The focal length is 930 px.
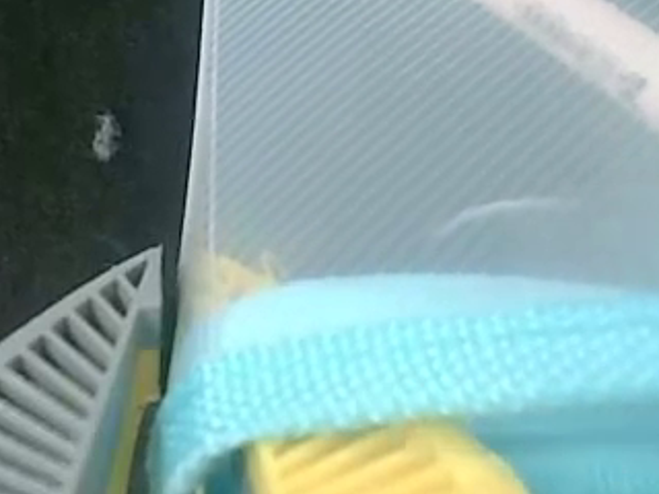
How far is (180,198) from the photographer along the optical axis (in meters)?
0.267

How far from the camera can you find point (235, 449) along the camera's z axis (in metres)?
0.099

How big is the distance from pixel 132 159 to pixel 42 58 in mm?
38

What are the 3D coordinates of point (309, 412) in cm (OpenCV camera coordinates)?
(-0.2, 1.7, 9.7)

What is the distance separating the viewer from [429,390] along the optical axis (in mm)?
97

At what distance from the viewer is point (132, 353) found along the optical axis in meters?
0.112

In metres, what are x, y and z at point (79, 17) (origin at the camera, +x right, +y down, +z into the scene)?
(-0.070, -0.064, 0.255)

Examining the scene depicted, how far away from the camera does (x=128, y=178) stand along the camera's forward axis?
265 mm

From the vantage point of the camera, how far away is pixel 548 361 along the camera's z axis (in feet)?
0.312

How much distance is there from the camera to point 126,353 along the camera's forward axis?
0.109 meters

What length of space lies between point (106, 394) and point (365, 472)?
0.030 metres

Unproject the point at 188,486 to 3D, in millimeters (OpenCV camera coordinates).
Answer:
(-15, 25, 102)

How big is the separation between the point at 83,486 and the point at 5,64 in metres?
0.192

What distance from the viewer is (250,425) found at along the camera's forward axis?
0.322 feet

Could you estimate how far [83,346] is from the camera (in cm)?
11.0
